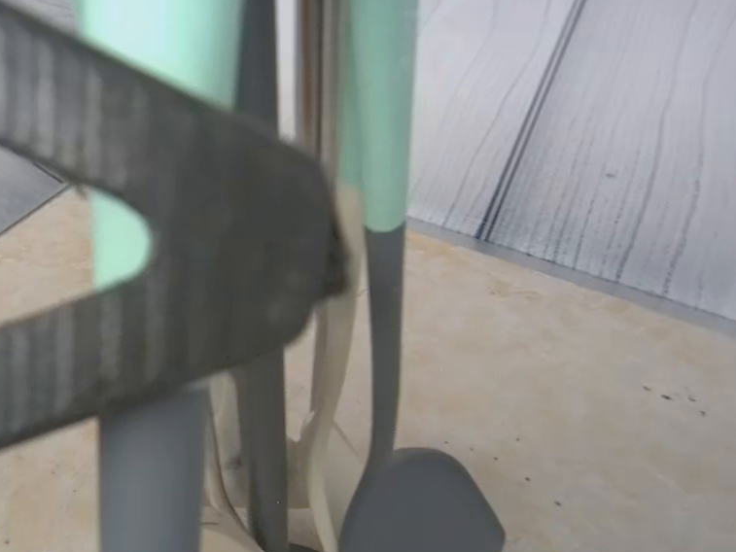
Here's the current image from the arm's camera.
How far back from the lens is the surface at <475, 183>? Roughly is fine. Don't use digits.
Answer:
sixty-seven centimetres
Say the depth of the surface at <485, 185>. Roughly is fine. Don't use digits.
Answer:
sixty-seven centimetres
How far away from the viewer does the surface at <560, 237> sit? Roughly is fine. Don't use digits.
Answer:
sixty-five centimetres
What is the distance between the camera and the surface at <650, 13>? Roughly is fine. Don't use digits.
Answer:
fifty-six centimetres
I'd like the distance from the camera to the surface at <496, 281>. Roughly is fine. Don't use digits.
Answer:
sixty-three centimetres
Checking: how far is the surface at <526, 65> from my camera right now? Roughly is fine. Don't use digits.
Answer:
sixty-one centimetres
camera to the surface at <562, 264> distance pls
Roughly is fine. Don't use digits.
Answer:
sixty-five centimetres
